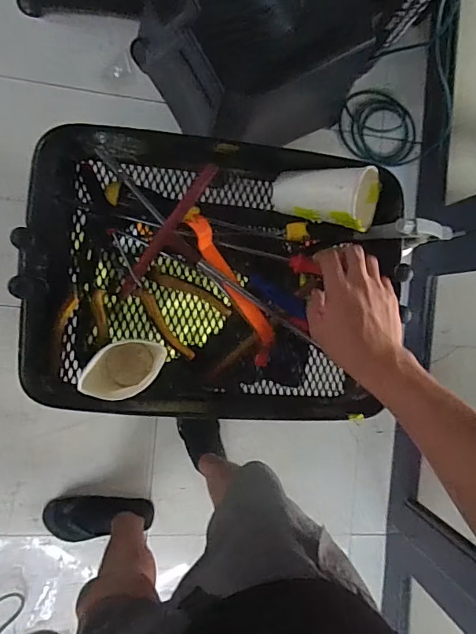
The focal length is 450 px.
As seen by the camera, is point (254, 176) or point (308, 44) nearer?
point (254, 176)

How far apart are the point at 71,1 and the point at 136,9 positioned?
0.172 metres

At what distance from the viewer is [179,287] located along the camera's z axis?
567mm

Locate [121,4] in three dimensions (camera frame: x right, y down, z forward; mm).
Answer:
(-318, -852, 1202)

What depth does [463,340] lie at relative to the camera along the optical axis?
1.348 m

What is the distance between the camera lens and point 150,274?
1.832ft

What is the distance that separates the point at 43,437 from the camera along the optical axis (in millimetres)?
1208

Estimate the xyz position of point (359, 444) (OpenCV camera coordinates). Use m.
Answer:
(0.361, 0.378, 1.332)

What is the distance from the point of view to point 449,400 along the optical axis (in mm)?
395

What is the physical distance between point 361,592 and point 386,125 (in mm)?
1254

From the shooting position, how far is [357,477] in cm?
132.5

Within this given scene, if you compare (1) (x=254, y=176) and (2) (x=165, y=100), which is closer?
(1) (x=254, y=176)

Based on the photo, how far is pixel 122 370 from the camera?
0.549m

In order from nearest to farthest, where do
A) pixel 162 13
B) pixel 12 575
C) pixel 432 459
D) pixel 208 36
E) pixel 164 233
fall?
1. pixel 432 459
2. pixel 164 233
3. pixel 208 36
4. pixel 162 13
5. pixel 12 575

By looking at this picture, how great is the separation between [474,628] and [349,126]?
4.485 feet

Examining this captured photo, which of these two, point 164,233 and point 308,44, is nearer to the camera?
point 164,233

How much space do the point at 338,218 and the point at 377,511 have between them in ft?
3.576

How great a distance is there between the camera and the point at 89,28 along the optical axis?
122.0 centimetres

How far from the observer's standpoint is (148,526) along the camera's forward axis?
1.173 meters

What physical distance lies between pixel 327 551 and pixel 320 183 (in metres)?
0.423

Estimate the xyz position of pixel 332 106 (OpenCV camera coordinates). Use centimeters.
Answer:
(27.1, -60.4, 126.7)

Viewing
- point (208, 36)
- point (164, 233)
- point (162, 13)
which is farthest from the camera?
point (162, 13)

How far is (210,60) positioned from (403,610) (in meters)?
1.457
